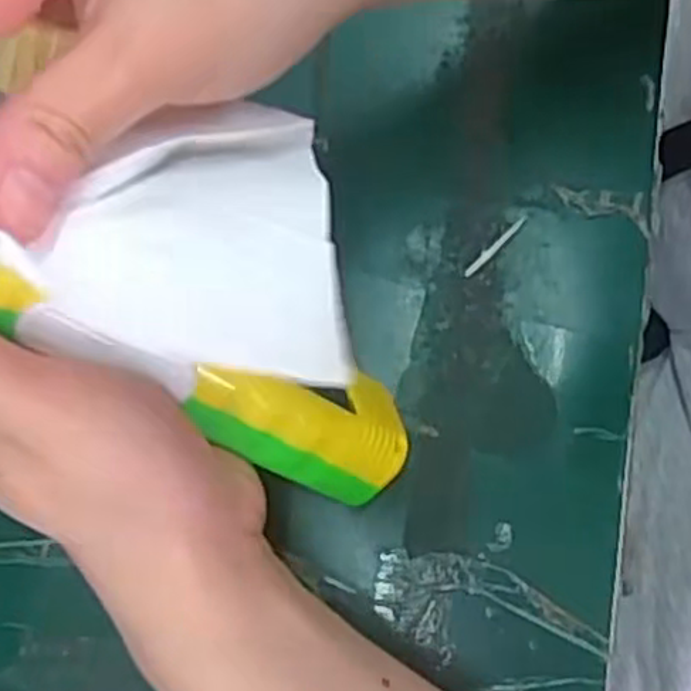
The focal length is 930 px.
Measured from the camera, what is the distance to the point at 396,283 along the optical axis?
337 millimetres

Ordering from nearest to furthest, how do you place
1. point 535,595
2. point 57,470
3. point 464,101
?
1. point 57,470
2. point 535,595
3. point 464,101

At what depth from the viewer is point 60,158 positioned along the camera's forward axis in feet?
0.676

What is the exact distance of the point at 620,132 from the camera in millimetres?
340

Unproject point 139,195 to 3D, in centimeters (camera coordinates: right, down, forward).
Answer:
(-4.9, -3.6, 22.8)

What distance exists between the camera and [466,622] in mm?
314

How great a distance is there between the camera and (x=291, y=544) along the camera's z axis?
0.319m

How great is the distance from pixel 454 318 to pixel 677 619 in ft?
0.591

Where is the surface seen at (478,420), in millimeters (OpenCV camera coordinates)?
(47, 26, 323)

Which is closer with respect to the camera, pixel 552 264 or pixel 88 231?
pixel 88 231

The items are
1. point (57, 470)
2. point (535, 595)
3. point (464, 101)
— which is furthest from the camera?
point (464, 101)

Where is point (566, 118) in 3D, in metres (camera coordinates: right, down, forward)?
(0.084, -0.086, 0.351)

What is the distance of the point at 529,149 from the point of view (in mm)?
350

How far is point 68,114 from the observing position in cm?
20.4

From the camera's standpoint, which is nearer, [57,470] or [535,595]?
[57,470]

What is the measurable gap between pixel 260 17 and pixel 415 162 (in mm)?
149

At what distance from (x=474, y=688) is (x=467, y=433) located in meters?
0.085

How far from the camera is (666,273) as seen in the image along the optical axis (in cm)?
48.0

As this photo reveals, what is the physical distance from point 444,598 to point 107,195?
0.580ft

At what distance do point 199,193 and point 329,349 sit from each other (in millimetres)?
52

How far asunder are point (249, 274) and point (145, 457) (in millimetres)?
50

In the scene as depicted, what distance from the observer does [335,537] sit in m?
0.320
